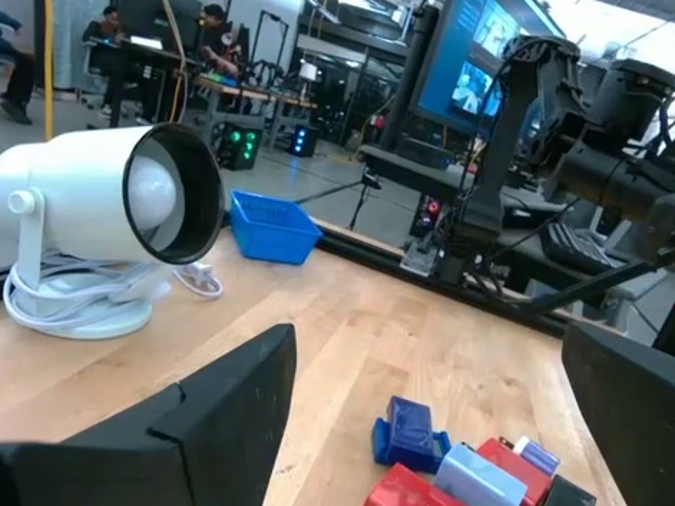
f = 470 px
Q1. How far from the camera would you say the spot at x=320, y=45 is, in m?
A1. ~4.546 meters

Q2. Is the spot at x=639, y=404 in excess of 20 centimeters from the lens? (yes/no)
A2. no

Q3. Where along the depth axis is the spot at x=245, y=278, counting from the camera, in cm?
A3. ~59.6 centimeters

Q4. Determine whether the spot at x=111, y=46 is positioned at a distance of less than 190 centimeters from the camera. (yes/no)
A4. no

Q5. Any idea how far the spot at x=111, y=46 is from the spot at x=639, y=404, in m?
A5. ~4.095 meters

